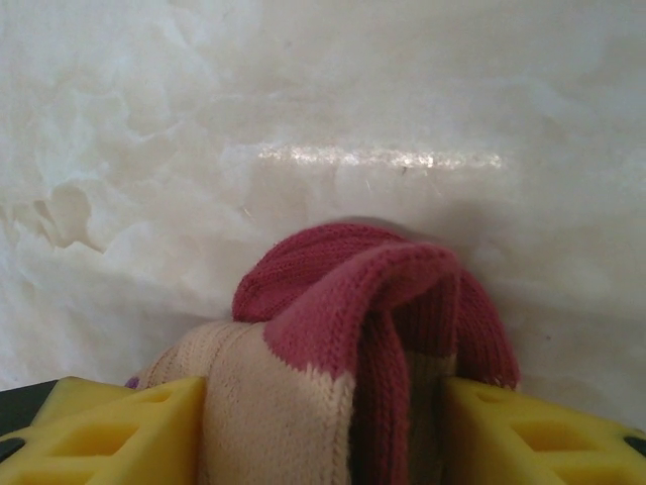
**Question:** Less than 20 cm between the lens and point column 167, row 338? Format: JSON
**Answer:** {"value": true}

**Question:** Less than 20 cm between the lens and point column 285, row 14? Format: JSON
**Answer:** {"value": true}

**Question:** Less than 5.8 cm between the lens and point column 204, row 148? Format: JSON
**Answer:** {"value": false}

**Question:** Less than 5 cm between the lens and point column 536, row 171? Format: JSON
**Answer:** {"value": false}

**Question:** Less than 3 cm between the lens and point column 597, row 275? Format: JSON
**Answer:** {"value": false}

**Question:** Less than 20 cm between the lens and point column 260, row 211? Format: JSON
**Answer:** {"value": true}

